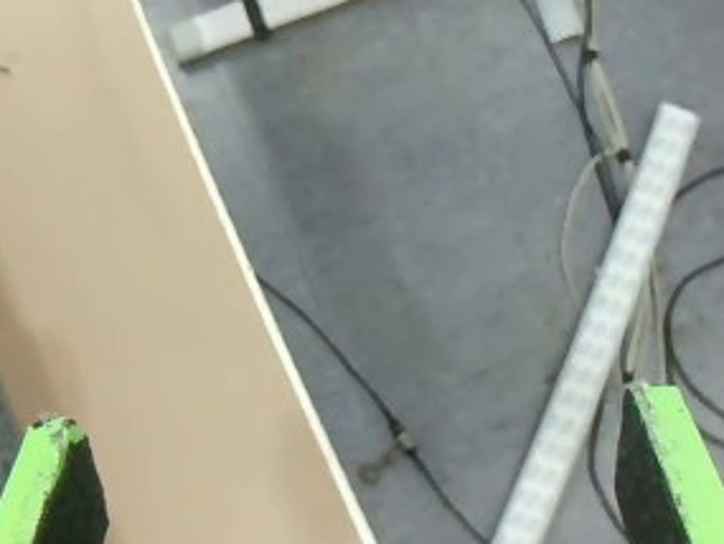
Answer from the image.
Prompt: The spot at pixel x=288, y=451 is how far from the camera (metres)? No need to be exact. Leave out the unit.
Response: 0.4

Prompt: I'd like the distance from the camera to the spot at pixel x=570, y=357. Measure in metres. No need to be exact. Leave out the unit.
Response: 1.3

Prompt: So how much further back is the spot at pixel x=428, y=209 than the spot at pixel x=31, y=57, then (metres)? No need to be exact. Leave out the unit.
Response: 0.9

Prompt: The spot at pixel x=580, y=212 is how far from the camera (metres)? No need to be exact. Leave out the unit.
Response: 1.3

